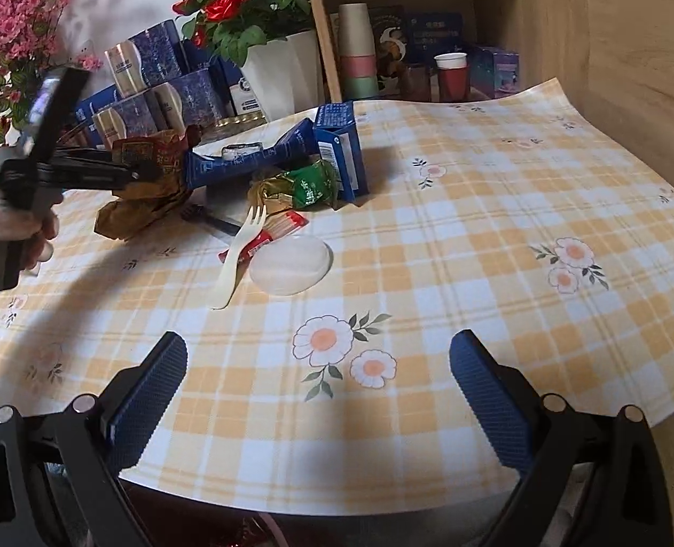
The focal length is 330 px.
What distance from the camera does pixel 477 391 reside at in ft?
0.298

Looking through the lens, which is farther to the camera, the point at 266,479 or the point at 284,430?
the point at 284,430

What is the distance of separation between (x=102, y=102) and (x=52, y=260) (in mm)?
709

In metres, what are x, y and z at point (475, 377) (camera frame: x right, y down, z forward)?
(0.043, 0.033, 0.093)

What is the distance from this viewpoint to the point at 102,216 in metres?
0.302

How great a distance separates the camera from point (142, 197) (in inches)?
13.06

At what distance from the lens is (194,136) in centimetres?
31.8

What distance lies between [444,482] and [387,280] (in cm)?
14.5

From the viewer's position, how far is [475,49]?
58.8 cm

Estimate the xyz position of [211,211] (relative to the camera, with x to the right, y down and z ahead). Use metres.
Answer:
(-0.141, -0.069, 0.349)

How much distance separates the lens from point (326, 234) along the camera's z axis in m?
0.290

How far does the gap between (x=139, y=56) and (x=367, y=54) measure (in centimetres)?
58.8

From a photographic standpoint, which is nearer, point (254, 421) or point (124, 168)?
point (254, 421)

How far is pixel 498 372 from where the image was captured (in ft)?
0.275

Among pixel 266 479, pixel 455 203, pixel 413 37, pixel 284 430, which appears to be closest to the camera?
pixel 266 479

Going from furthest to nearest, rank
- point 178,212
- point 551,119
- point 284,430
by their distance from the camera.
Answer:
point 551,119, point 178,212, point 284,430

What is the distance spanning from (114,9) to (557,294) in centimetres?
125.2

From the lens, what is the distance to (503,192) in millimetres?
294

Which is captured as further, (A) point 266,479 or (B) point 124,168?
(B) point 124,168

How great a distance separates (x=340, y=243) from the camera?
0.907 feet

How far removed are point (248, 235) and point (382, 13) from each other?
0.635 metres

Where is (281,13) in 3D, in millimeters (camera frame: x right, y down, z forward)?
(-89, -440, 424)

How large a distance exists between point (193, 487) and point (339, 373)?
111 mm
